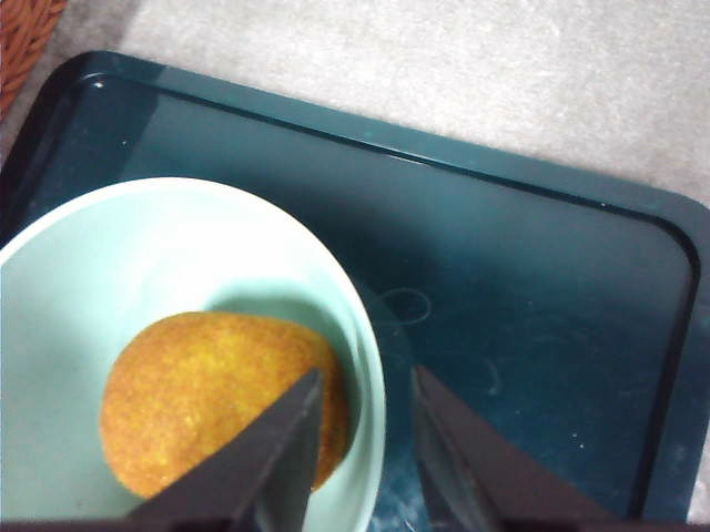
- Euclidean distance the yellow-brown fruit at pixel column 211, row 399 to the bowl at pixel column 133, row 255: 6.0 cm
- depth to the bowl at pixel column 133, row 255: 15.2 cm
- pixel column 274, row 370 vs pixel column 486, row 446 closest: Pixel column 486, row 446
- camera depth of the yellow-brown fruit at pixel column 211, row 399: 11.7 cm
